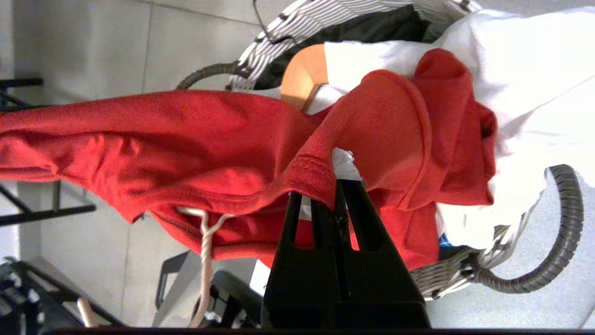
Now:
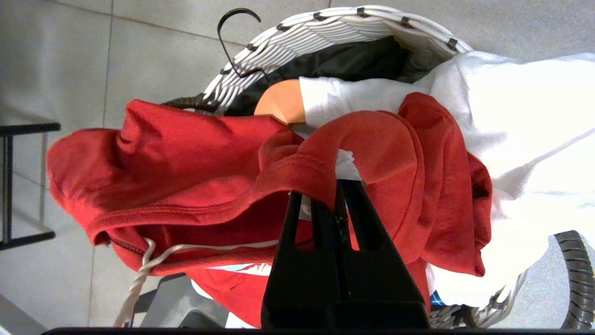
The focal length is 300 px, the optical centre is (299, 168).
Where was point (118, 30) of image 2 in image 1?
[157, 16]
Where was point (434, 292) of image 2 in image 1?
[442, 234]
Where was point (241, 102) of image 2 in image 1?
[271, 70]
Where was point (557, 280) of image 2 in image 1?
[576, 258]
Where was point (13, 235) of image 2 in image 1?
[61, 205]
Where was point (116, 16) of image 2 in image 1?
[156, 3]
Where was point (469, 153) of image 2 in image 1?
[478, 102]
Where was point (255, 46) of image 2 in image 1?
[286, 15]
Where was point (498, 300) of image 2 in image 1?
[502, 242]
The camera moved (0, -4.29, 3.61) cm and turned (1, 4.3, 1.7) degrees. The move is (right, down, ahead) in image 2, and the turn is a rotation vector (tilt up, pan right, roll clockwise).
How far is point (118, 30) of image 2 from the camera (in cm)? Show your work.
In image 1: (157, 16)
Lens distortion: small
Corrected for the turn = (157, 16) rotated by (-1, -4.3, -1.7) degrees = (125, 21)
Disparity in y = 21 - 30 = -9 px, too small to triangulate
Depth by eye ≈ 80.7 cm
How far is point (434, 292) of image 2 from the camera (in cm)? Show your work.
In image 1: (442, 234)
Lens distortion: small
Corrected for the turn = (442, 234) rotated by (-1, -4.3, -1.7) degrees = (418, 233)
Disparity in y = 233 - 292 = -59 px
Pixels from centre = 233 - 168 = 65 px
Depth = (focal length · move down - pixels from centre · move ahead) / disparity = (300 · (-4.29) - 65 · 3.61) / (-59) = (-1287 - 234.65) / (-59) = -1521.65 / (-59) = 25.8 cm
